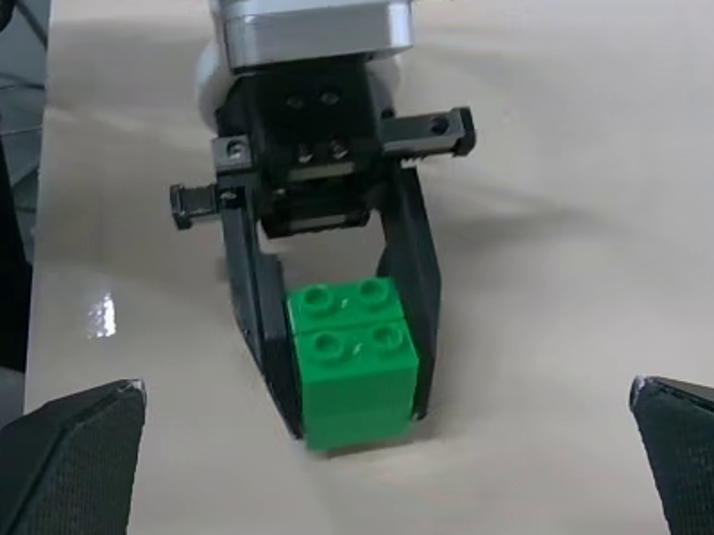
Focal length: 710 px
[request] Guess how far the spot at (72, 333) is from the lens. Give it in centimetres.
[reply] 23.8 cm
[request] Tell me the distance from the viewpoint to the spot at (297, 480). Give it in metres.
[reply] 0.197 m
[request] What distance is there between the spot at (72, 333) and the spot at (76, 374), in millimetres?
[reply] 18 mm
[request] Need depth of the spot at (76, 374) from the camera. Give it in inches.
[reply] 8.9 in
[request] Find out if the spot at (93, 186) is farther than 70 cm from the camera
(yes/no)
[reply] No
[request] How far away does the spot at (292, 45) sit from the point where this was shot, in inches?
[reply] 6.4 in
